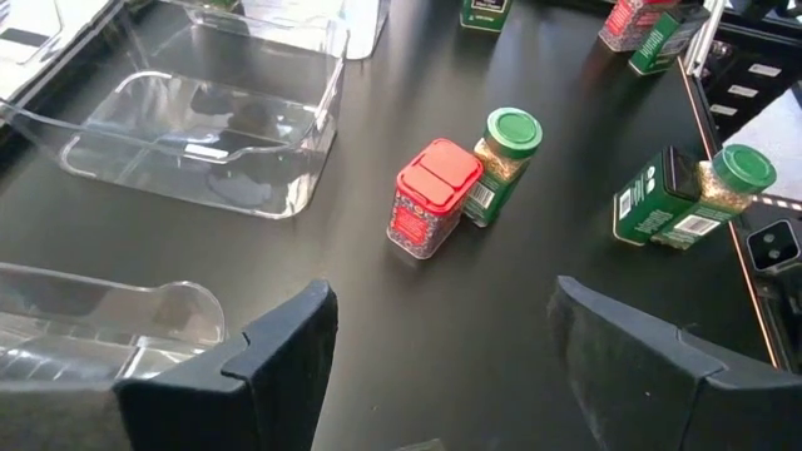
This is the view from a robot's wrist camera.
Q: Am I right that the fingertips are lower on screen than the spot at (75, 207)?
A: Yes.
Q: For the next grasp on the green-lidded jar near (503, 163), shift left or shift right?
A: Going by the photo, right.
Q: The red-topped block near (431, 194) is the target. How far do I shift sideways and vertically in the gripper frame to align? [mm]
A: It's 9 millimetres to the right and 21 millimetres down in the gripper's frame.
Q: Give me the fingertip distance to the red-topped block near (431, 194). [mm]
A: It measures 189 millimetres.
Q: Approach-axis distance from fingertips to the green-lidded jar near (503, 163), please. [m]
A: That'd be 0.217 metres.
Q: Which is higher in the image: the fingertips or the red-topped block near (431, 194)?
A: The red-topped block near (431, 194) is higher in the image.
